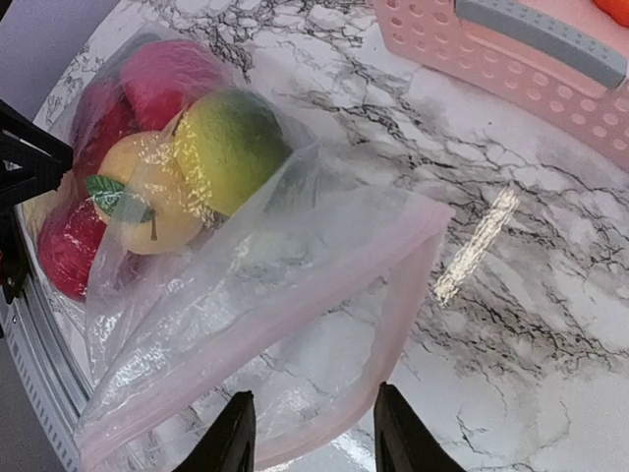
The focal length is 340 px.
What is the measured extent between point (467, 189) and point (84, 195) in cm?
22.6

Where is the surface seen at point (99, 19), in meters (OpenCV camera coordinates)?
(-0.338, -0.348, 0.403)

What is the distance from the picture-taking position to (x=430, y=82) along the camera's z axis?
19.5 centimetres

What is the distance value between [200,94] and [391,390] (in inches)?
6.65

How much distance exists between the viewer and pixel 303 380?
0.600 ft

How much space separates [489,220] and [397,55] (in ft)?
0.420

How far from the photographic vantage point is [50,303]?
0.277 m

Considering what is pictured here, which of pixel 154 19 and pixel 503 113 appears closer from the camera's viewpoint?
pixel 503 113

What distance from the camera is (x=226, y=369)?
16.0 cm

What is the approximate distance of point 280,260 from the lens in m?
0.162

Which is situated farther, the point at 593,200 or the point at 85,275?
the point at 85,275

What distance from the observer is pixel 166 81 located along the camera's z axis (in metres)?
0.181

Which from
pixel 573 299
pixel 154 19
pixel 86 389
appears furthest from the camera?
pixel 154 19

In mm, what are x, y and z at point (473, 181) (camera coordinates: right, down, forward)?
(94, -29, 175)

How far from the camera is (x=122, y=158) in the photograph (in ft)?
0.533

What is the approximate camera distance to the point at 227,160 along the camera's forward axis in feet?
0.506

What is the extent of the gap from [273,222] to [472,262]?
107 millimetres

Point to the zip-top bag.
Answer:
(325, 294)
